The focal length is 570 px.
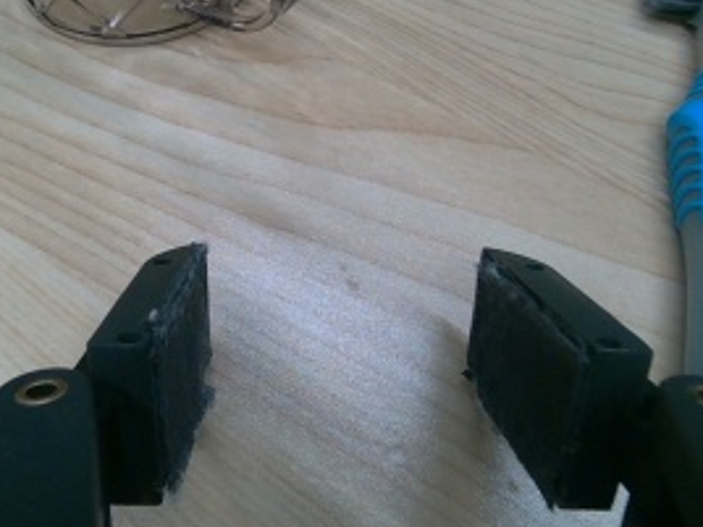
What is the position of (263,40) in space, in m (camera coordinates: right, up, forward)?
(-0.024, 0.060, 0.152)

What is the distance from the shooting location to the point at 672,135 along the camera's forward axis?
139 millimetres

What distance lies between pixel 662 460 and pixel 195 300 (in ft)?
0.208

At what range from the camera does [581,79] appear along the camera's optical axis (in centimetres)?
15.4

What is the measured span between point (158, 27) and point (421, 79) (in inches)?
2.73

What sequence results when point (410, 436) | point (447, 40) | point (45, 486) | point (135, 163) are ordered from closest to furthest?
1. point (45, 486)
2. point (410, 436)
3. point (135, 163)
4. point (447, 40)

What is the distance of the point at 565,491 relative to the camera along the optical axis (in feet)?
0.247

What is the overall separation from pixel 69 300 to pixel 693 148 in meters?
0.136

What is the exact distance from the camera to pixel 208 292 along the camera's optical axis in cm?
10.6

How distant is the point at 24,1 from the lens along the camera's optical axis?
15.2 centimetres

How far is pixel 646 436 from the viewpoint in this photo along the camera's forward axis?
0.071 m

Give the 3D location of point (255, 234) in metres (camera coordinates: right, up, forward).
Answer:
(-0.021, 0.006, 0.120)

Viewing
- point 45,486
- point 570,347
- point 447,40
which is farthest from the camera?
point 447,40

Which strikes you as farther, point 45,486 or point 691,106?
point 691,106

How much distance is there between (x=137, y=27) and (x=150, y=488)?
0.119 m

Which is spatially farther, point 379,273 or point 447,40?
point 447,40

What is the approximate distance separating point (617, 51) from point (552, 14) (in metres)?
0.021

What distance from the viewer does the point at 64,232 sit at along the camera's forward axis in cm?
11.6

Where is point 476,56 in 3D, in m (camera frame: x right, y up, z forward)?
(0.033, 0.055, 0.156)

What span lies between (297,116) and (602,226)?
7.4 cm

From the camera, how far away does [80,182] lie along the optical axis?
0.404 feet

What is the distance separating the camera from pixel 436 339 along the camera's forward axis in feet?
0.368
